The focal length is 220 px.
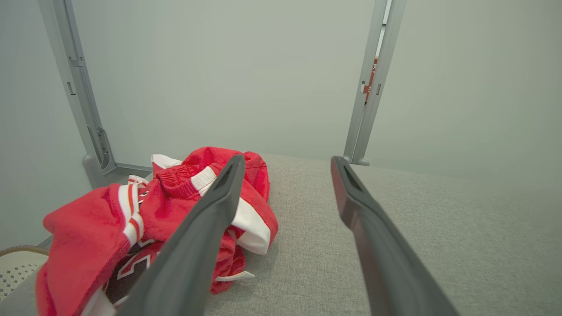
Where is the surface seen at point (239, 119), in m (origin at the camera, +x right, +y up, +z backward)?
(-0.142, 0.112, -0.763)

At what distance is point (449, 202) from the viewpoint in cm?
34.7

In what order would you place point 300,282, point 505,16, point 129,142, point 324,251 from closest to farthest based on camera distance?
point 300,282 < point 324,251 < point 505,16 < point 129,142

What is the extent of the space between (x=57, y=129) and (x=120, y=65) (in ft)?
1.041

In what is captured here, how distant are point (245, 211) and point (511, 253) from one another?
0.340m

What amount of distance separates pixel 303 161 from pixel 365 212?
38.8 cm

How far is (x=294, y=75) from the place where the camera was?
26.53 inches

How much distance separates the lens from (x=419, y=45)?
58.9cm

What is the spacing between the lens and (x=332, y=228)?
28.1 cm

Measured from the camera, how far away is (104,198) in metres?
0.188

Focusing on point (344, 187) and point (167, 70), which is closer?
point (344, 187)

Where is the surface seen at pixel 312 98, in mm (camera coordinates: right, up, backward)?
(105, 171, -697)

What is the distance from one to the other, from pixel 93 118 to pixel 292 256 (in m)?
0.997

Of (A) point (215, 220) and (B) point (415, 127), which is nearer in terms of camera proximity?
(A) point (215, 220)

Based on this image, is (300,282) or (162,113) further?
(162,113)

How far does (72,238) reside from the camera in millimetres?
148

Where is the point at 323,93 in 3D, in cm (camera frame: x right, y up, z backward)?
(13.8, 18.5, -68.5)

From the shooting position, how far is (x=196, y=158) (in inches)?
11.20

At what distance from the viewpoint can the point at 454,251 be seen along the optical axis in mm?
257

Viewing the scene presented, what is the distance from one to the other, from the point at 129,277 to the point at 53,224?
0.075 metres

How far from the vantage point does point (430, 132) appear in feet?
2.248

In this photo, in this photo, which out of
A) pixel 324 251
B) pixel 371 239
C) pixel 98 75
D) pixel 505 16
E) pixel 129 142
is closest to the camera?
pixel 371 239

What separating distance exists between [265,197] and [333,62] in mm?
515
